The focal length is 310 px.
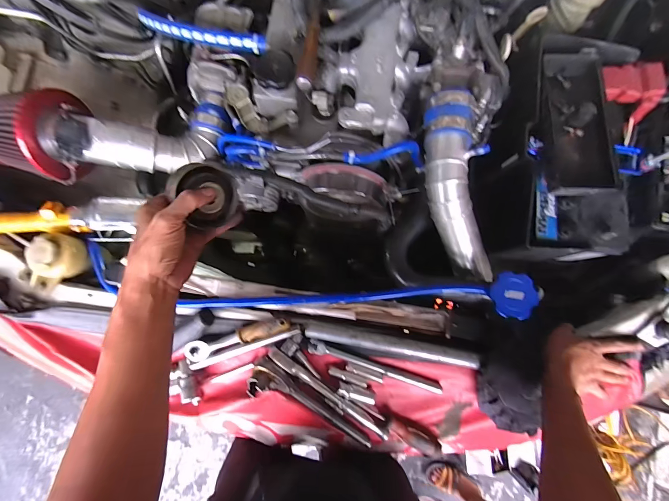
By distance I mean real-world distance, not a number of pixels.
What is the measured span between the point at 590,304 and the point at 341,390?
553mm

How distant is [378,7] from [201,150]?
39.5cm

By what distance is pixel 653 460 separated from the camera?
5.468ft

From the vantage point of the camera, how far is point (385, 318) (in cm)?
50.7

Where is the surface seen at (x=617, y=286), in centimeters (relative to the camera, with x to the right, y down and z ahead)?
(57.1, 7.3, 61.1)

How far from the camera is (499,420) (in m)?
0.500

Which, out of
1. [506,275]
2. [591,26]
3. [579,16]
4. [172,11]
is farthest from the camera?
[172,11]

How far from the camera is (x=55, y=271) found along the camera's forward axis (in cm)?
52.3

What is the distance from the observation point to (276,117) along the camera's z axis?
54.3 centimetres

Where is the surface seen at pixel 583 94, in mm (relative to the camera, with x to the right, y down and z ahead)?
(403, -252, 498)

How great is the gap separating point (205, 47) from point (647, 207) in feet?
2.849

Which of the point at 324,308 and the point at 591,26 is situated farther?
the point at 591,26

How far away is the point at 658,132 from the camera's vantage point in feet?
1.825

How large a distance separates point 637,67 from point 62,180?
99.7cm

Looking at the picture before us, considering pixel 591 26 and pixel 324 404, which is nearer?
pixel 324 404

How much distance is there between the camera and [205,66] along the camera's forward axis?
1.979ft

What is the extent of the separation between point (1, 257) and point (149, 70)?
520 mm

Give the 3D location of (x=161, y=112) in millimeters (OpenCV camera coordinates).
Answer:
(-403, -320, 739)

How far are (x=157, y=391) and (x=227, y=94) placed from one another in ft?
1.465

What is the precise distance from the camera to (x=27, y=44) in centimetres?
68.0

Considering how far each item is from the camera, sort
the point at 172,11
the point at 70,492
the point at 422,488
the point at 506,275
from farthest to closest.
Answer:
the point at 422,488, the point at 172,11, the point at 506,275, the point at 70,492

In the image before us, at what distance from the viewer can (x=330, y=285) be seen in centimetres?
90.5

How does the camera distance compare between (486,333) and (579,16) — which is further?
(579,16)
